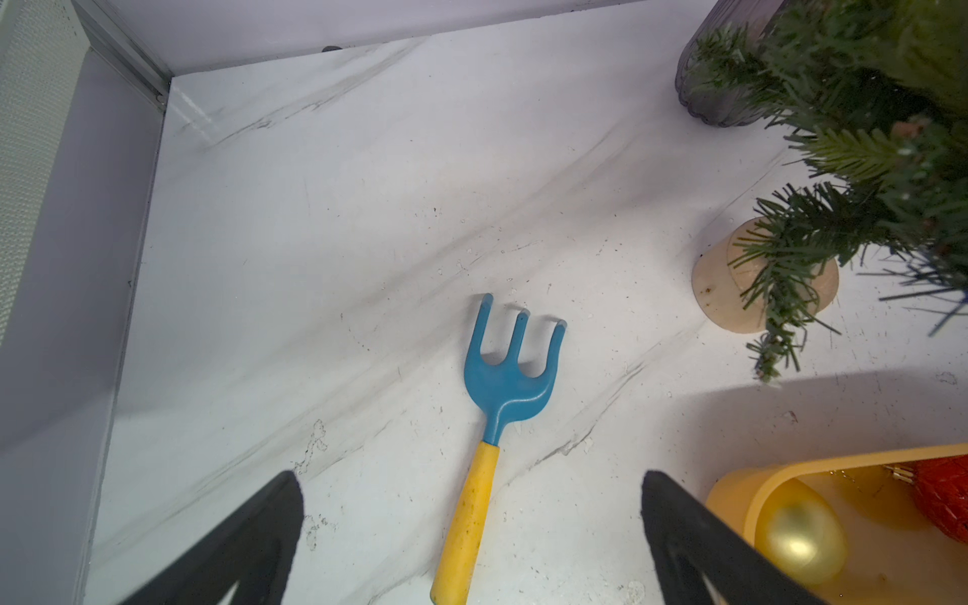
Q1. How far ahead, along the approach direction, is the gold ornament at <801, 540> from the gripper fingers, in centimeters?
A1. about 5.9 cm

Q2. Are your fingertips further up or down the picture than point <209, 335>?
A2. down

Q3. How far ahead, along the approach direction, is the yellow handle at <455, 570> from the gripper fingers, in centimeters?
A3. about 6.5 cm

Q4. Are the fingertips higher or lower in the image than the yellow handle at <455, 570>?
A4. higher

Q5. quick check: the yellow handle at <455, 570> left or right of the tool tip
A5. left

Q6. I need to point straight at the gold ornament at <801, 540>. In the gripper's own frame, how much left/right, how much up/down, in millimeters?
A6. 197 mm to the right and 127 mm down

